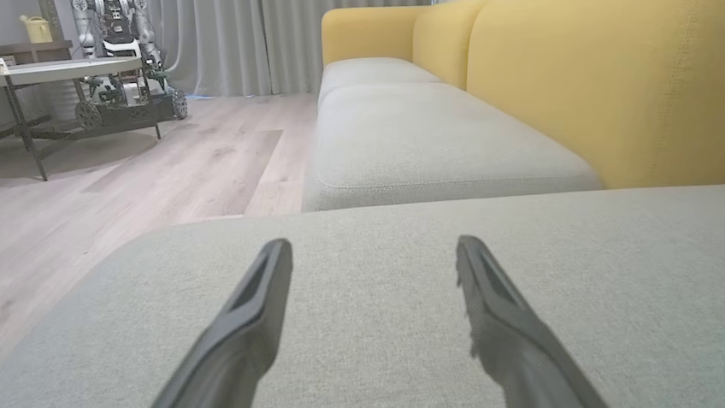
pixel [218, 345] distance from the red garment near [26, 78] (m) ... not in the image
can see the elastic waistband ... no
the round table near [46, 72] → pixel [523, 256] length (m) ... 2.13
